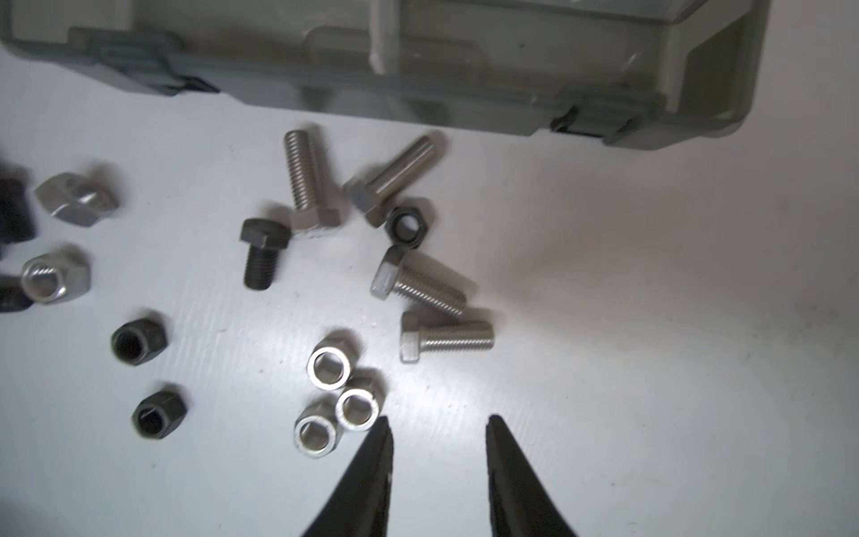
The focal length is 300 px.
Question: With a barrier placed midway between the silver screw at (469, 336) and the silver nut at (78, 200), which side of it in the image, right or left, would the arm reach to grab the silver nut at (78, 200)?
Answer: Left.

Question: From the camera's view, which side of the silver screw at (469, 336) should I push, left or right, to slide it away from the silver nut at (78, 200)?
Answer: Left.

Question: Reading the camera's view from left to right, is the gripper reached before the black screw at (266, 236)?
Answer: No.

